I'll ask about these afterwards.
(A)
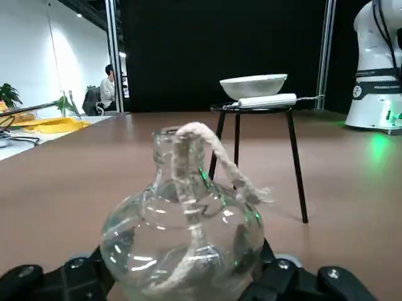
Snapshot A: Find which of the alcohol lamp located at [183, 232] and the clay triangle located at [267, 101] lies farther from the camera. The clay triangle
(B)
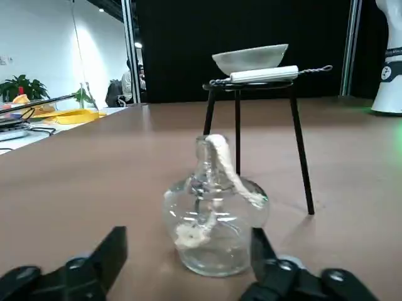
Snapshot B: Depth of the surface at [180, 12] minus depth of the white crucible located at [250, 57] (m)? 1.051 meters
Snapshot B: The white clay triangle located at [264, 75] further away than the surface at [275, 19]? No
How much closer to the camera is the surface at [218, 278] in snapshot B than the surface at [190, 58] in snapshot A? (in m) 1.154 meters
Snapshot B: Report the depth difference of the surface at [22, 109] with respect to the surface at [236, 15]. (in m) -0.350 meters
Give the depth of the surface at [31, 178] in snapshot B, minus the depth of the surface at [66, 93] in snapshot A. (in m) -0.728 meters
